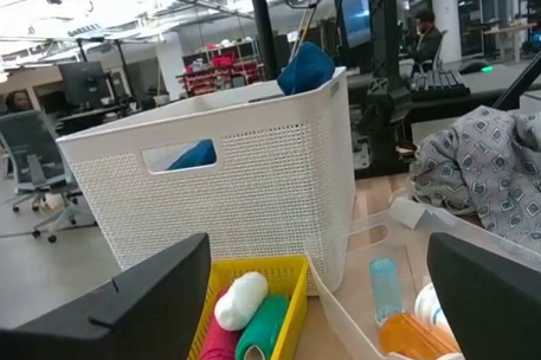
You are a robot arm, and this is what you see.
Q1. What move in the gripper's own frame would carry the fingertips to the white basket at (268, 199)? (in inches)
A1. 1.2 in left, 3.7 in down and 10.1 in forward

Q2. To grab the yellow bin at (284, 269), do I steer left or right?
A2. Left

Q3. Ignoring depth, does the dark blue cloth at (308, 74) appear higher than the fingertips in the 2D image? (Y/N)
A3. Y

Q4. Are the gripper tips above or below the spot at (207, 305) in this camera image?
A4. Above

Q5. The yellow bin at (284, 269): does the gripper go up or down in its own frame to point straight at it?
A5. Down

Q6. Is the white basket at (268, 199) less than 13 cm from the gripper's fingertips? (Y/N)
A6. N

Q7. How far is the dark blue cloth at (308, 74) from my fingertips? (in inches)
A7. 13.8 in

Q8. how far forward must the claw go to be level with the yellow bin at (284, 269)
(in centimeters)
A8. 24.5 cm

